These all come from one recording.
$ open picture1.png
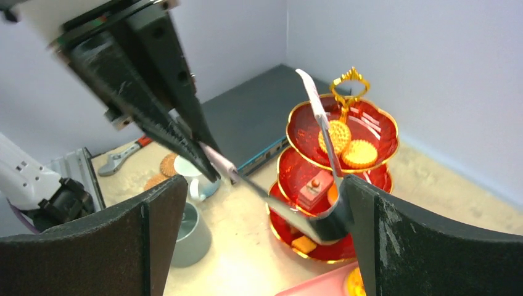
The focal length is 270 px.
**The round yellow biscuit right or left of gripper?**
right

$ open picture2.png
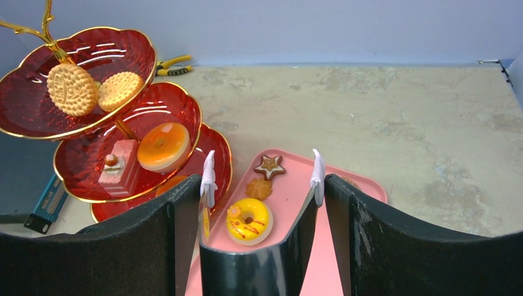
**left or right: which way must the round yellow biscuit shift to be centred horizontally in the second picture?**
right

